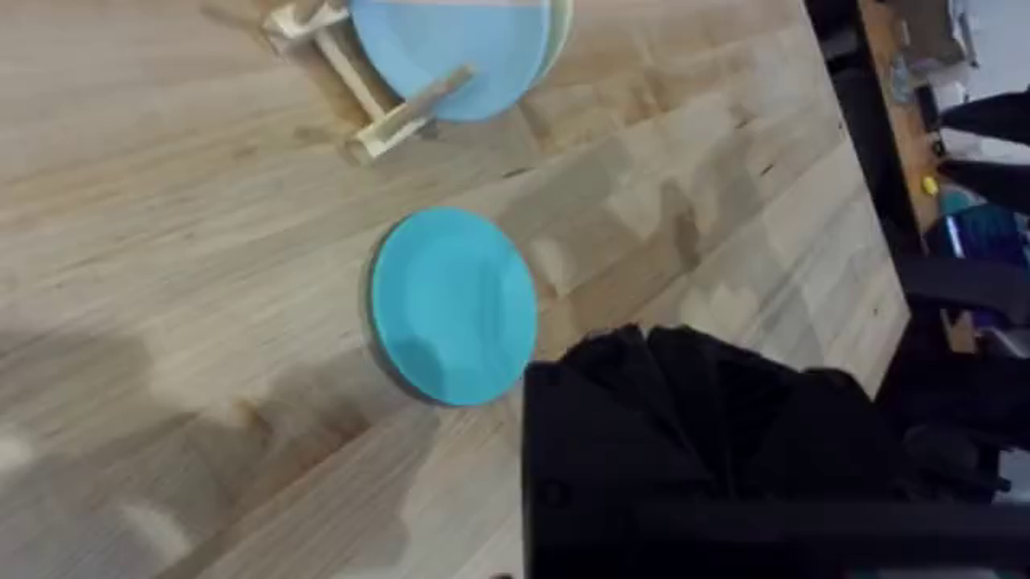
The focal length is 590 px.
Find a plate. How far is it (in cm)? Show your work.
Position in the image: (453, 295)
Edges: (453, 209), (453, 404)
Apparent size = 404 - 209 = 195 px
Actual size ≈ 11.3 cm
Depth = focal length * actual size / apparent size = 590 * 11.3 / 195 = 34.2 cm
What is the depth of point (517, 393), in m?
0.359
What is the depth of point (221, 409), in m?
0.249
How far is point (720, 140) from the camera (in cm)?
61.0
